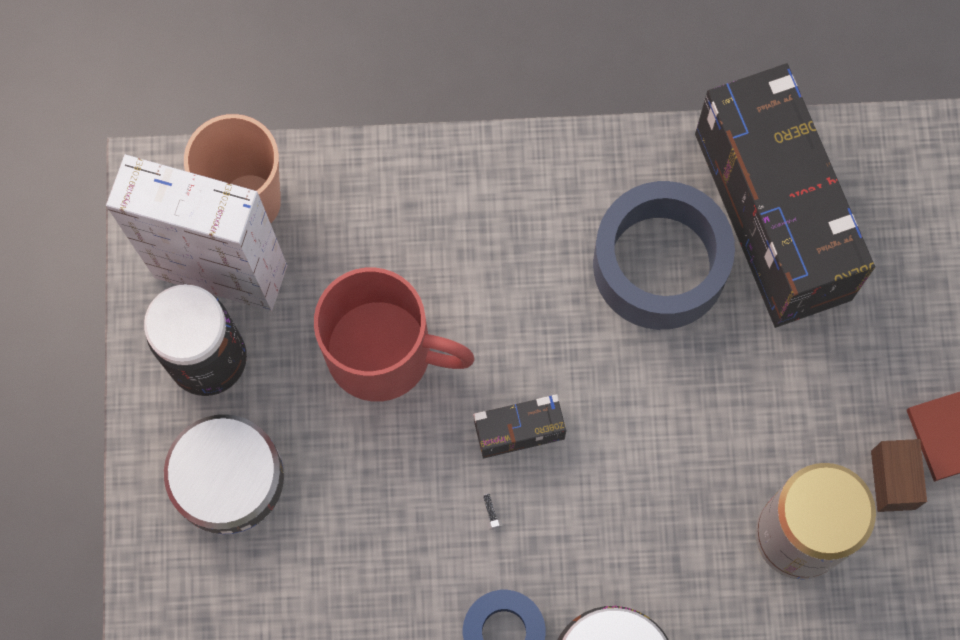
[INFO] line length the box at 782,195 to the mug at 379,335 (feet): 1
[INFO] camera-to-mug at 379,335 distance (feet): 5
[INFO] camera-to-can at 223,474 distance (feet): 4
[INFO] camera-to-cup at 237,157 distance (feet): 5
